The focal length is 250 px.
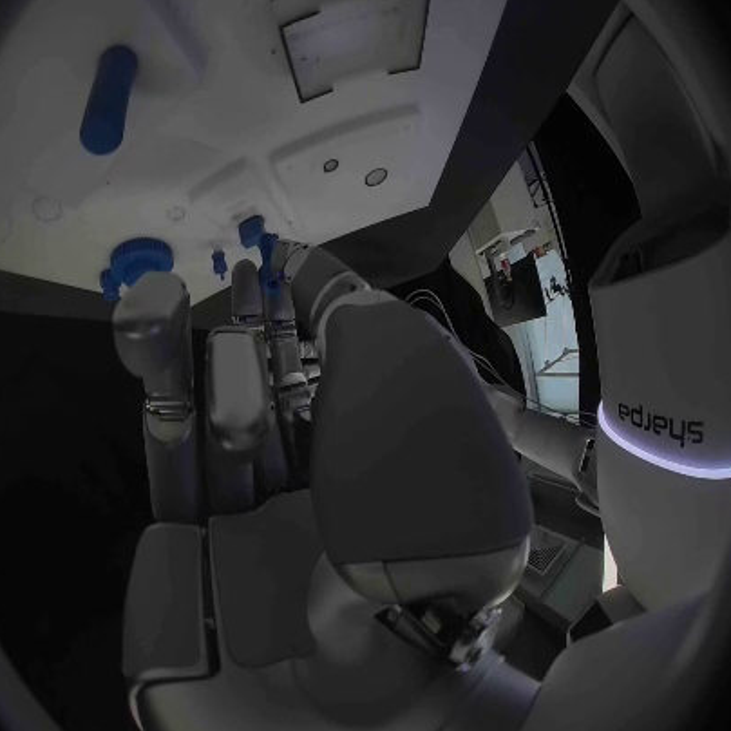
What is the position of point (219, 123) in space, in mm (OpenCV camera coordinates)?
(-80, -111, 95)

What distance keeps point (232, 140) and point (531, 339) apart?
428.3 centimetres

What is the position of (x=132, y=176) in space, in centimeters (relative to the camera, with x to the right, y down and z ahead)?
(-13.8, -9.1, 8.4)

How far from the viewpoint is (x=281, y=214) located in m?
0.203

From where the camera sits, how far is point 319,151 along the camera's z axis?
0.145m

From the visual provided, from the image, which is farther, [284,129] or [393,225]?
[393,225]

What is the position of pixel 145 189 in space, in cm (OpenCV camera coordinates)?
(-14.2, -9.2, 9.9)

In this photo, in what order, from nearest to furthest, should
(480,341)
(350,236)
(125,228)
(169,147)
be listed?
(169,147) → (125,228) → (350,236) → (480,341)

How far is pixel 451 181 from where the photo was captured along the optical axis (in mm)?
254

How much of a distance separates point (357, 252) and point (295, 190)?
7.82 inches

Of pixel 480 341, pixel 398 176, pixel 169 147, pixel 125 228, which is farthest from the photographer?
pixel 480 341

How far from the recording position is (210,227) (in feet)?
0.565

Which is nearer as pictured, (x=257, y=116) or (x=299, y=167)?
(x=257, y=116)

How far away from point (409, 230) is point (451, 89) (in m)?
0.242

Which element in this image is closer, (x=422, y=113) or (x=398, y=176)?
(x=422, y=113)

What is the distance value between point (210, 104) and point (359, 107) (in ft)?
0.302

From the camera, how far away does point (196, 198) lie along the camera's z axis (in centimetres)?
13.3

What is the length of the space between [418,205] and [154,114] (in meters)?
0.292

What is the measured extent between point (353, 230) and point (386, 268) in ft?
0.779

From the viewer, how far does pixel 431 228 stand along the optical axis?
391 millimetres

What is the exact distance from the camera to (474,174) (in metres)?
0.252

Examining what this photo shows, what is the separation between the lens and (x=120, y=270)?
0.135m

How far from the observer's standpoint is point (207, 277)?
0.254m
